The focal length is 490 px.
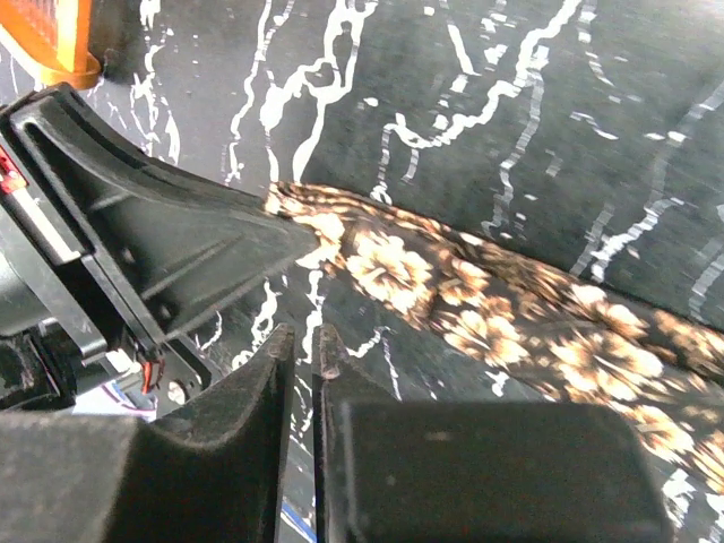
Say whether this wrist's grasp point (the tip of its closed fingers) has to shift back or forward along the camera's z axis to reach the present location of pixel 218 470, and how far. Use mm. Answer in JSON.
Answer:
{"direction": "back", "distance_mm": 97}

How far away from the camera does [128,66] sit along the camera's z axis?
0.292 meters

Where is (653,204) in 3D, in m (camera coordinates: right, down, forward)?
(0.088, -0.020, 0.155)

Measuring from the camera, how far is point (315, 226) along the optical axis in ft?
0.699

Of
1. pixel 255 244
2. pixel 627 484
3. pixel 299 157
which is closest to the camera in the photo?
pixel 627 484

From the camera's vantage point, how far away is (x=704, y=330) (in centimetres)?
15.1

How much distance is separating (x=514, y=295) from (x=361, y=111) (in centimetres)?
9.6

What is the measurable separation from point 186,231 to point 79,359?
0.216 metres

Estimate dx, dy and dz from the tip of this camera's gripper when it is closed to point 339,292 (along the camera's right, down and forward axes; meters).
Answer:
(0.007, -0.009, 0.096)

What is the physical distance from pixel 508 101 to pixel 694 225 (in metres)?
0.068

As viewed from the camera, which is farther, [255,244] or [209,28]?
[209,28]

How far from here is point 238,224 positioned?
0.203 m

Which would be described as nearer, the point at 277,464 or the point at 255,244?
the point at 277,464

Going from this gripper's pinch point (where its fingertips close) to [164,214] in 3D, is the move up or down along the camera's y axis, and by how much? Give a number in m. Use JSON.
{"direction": "up", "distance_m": 0.042}

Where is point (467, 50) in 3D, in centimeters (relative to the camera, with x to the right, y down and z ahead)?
(3.6, -7.7, 17.3)

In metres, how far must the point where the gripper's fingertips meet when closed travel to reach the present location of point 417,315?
0.069

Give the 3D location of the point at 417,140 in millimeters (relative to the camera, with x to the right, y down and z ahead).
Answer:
(22, -51, 195)

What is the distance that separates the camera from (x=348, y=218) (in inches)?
8.17

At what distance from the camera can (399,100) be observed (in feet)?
0.635

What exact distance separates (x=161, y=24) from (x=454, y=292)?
0.217 metres

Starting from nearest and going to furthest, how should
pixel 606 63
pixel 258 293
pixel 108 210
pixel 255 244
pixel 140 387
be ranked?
1. pixel 606 63
2. pixel 108 210
3. pixel 255 244
4. pixel 258 293
5. pixel 140 387

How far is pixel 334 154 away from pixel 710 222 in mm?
140

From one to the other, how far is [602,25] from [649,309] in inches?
3.42

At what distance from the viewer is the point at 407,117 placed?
0.194m

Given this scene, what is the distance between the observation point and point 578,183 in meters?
0.166

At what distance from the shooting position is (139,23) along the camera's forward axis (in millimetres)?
273

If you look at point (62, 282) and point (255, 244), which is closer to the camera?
point (62, 282)
